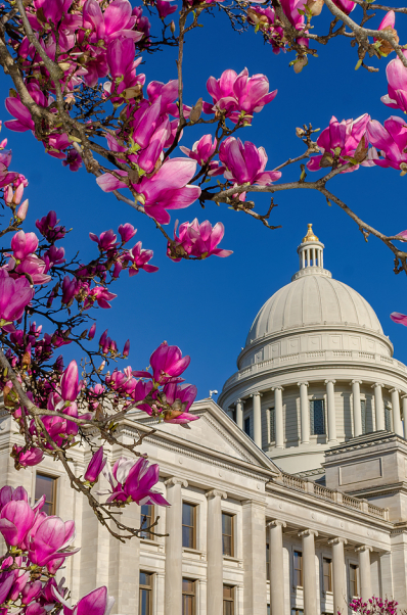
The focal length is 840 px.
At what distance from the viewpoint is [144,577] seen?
1630 inches

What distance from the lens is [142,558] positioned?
40.7 metres

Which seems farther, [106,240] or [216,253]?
[106,240]

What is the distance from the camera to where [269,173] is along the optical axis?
361 cm

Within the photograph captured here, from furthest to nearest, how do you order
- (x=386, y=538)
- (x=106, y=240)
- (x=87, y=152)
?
(x=386, y=538), (x=106, y=240), (x=87, y=152)

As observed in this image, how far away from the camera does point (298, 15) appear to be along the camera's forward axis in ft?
11.5

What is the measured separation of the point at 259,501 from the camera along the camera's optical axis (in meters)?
48.4

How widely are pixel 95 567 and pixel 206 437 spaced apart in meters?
10.6

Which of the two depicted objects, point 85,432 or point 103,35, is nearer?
point 103,35

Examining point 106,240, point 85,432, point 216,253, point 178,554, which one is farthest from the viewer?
point 178,554

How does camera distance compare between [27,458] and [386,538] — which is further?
[386,538]

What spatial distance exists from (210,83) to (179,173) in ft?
3.19

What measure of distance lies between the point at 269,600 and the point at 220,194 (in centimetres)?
5069

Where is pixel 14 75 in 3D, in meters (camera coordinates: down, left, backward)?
(-0.93, 0.75, -3.36)

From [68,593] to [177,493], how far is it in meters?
39.5

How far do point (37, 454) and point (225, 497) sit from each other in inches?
1687

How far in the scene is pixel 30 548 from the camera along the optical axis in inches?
133

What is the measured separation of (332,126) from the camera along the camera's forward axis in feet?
11.4

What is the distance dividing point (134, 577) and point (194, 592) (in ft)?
23.3

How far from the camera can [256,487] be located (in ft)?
160

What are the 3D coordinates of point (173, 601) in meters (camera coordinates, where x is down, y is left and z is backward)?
(14.25, 1.46, -40.50)

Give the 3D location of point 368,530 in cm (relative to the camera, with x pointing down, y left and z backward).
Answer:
(1593, -1178, -5931)

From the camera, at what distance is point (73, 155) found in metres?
4.40
